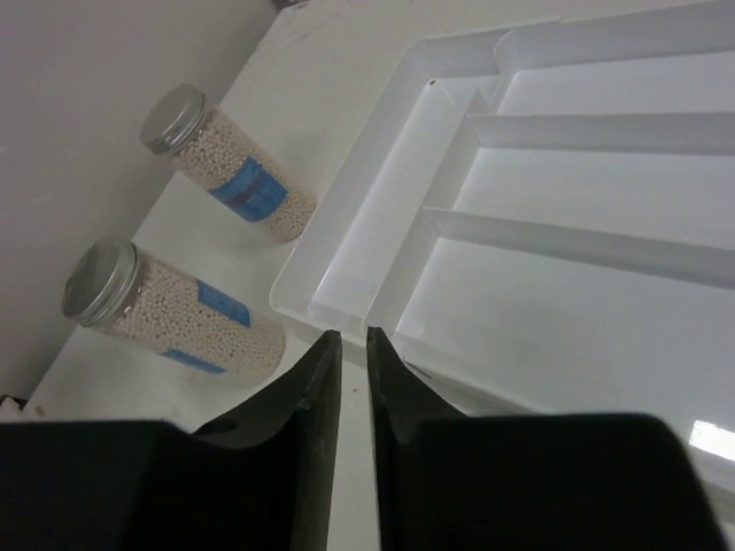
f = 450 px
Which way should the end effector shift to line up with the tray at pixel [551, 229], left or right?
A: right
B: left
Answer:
A
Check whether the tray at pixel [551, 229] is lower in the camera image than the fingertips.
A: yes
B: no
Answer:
B
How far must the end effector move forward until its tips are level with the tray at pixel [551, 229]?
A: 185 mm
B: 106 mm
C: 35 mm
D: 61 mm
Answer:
B
